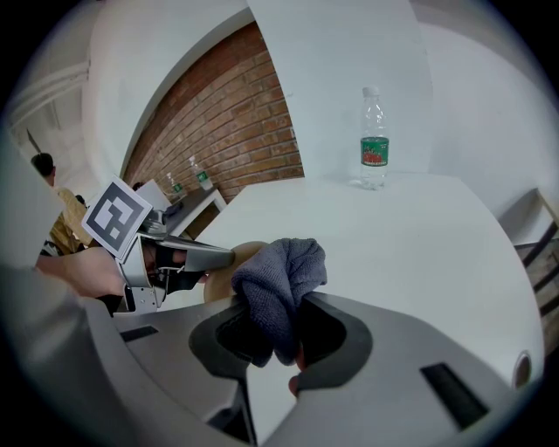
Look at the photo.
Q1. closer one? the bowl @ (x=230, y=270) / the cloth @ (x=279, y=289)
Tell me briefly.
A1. For the bowl @ (x=230, y=270) versus the cloth @ (x=279, y=289), closer to the camera is the cloth.

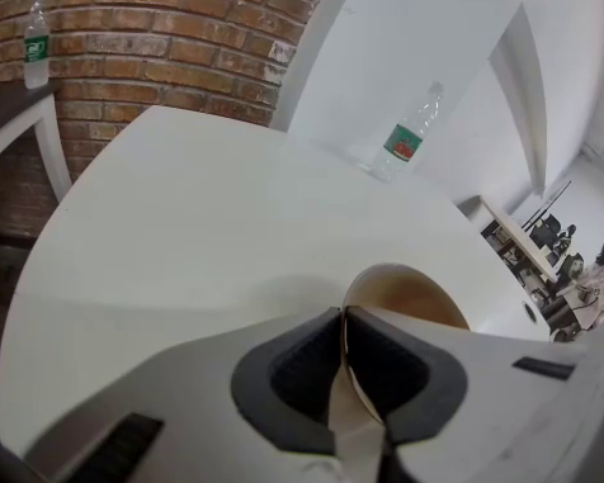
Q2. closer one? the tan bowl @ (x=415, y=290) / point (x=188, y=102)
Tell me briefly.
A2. For the tan bowl @ (x=415, y=290) versus point (x=188, y=102), closer to the camera is the tan bowl @ (x=415, y=290).

